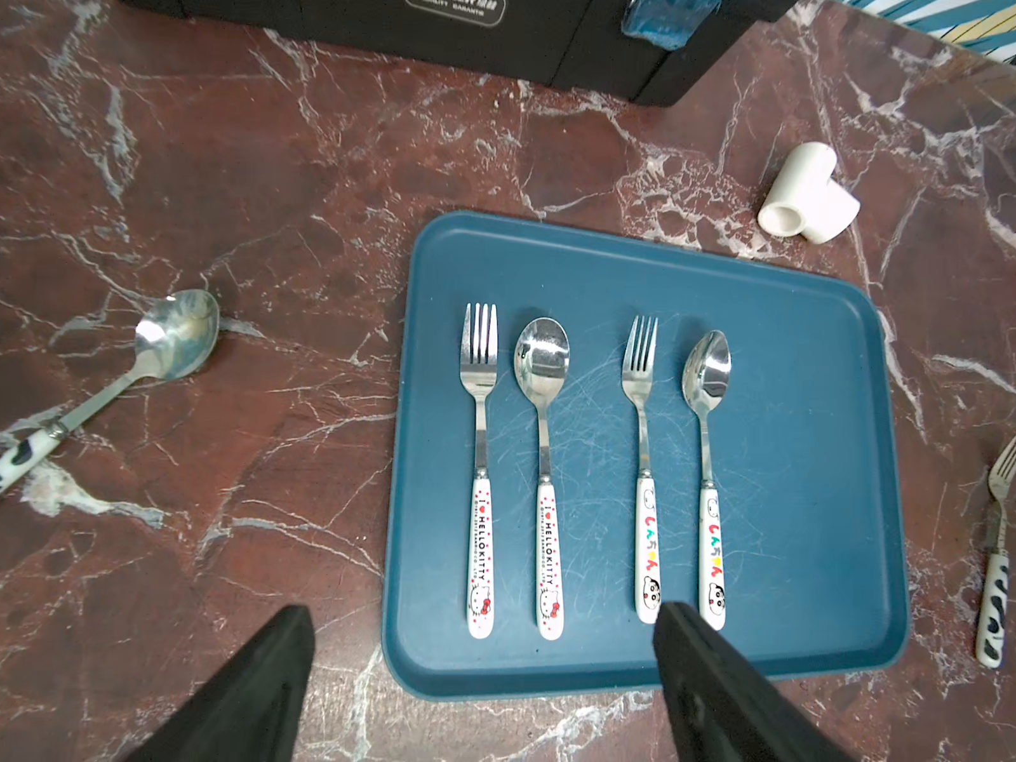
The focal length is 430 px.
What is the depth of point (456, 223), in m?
0.28
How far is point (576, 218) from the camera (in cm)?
31.0
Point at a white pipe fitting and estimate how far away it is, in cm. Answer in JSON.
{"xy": [811, 207], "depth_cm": 32.1}
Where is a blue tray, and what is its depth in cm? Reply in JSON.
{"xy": [803, 437], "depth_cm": 32.2}
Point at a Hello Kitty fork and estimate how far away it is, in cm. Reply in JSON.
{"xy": [477, 353], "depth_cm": 26.6}
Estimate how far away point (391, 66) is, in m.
0.29
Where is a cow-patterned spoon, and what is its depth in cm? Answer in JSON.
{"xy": [176, 329], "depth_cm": 21.3}
